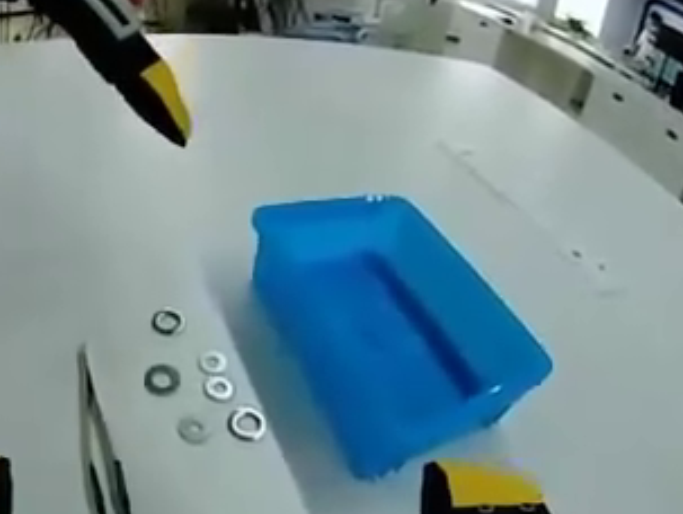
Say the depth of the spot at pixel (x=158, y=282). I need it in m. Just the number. 0.287
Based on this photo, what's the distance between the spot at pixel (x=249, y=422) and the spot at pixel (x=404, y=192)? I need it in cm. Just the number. 30.3
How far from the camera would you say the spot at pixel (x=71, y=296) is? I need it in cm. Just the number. 25.6
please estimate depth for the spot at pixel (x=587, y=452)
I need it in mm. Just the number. 274
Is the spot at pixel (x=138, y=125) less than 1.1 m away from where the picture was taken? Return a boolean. True
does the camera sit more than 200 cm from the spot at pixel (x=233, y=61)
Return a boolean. False
